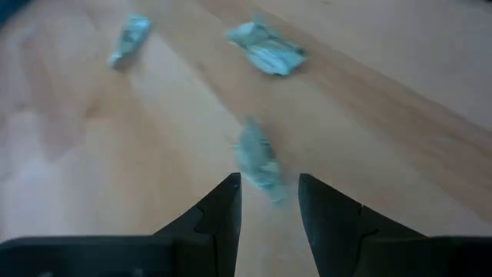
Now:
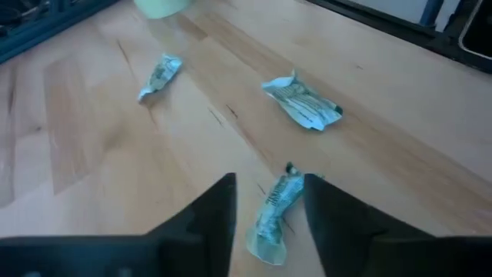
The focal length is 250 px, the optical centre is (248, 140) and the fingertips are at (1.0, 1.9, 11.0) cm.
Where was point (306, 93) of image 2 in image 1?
[268, 38]
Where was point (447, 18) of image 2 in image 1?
out of view
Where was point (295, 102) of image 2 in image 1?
[257, 49]
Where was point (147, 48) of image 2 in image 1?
[114, 10]
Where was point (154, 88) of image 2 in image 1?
[122, 52]
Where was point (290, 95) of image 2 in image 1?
[253, 41]
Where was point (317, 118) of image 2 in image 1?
[279, 63]
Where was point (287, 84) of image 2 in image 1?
[250, 30]
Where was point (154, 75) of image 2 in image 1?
[121, 38]
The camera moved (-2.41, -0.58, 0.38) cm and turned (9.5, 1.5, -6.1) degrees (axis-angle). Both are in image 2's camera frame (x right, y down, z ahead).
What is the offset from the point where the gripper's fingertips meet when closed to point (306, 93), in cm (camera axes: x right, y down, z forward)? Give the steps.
Match in image 1: (268, 38)
Lens distortion: small
Corrected for the turn = (268, 38) rotated by (-9.5, -1.5, 6.1) degrees = (269, 86)
Shift in x = 269 - 306 = -37 px
Pixels from centre = 269 - 248 = 21 px
Depth = (focal length · move right - pixels from centre · move ahead) / shift = (250 · (-2.41) - 21 · 0.38) / (-37) = (-602.5 - 7.98) / (-37) = -610.48 / (-37) = 16.5 cm
Right of the camera = (x - centre x) · depth / focal length = (306 - 248) · 16.5 / 250 = 3.8 cm
Down from the camera = (y - centre y) · depth / focal length = (93 - 140) · 16.5 / 250 = -3.1 cm
Offset = (right, down, depth) - fingertips = (3.8, -3.1, 16.5) - (1.0, 1.9, 11.0) = (2.8, -5.0, 5.5) cm
If I closed now, would that point be between the fingertips? no
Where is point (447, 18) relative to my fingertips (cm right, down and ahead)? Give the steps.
Match in image 1: out of view, so can't triangulate
Depth by eye ≈ 17.5 cm
Right of the camera ≈ 14.2 cm
Down from the camera ≈ -8.7 cm
Offset = (right, down, depth) - fingertips = (14.2, -8.7, 17.5) - (1.0, 1.9, 11.0) = (13.2, -10.6, 6.5) cm
If I closed now, would that point be between the fingertips? no
